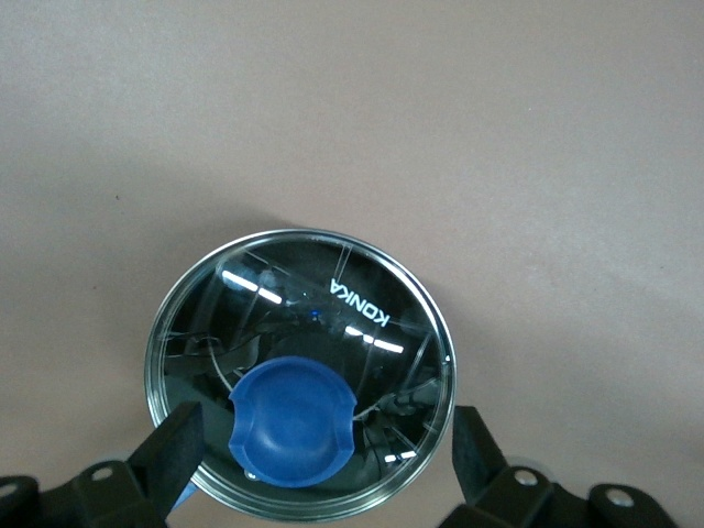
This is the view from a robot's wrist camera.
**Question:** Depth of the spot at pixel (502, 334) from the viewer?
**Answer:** That's 0.322 m.

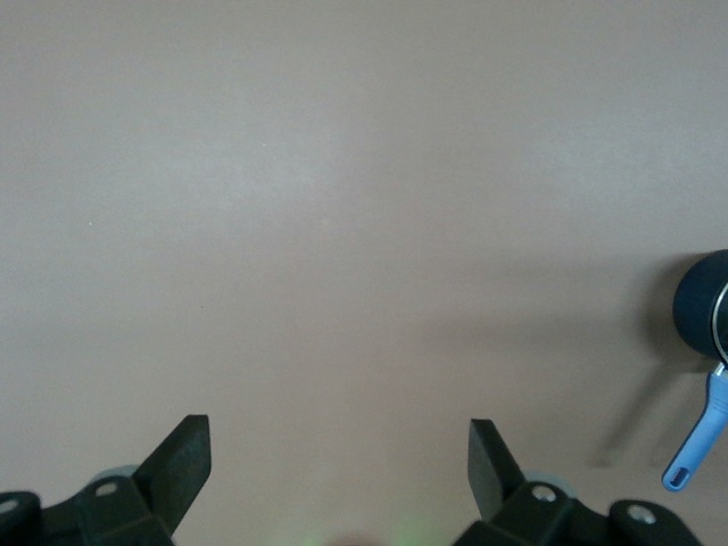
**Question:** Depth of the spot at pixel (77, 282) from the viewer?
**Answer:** That's 0.666 m.

